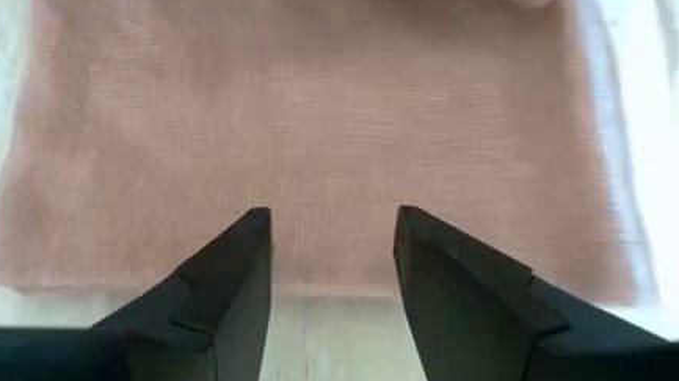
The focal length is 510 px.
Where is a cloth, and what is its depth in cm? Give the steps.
Pixel: (270, 68)
Endpoints: (27, 71), (590, 84)
Apparent size = √((590 - 27)² + (84 - 71)²) = 563 px
Actual size ≈ 18.5 cm
Distance = focal length × actual size / apparent size = 510 × 18.5 / 563 = 16.8 cm
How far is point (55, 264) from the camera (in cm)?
14.5
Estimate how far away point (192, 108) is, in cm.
15.9
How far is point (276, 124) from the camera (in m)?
0.160
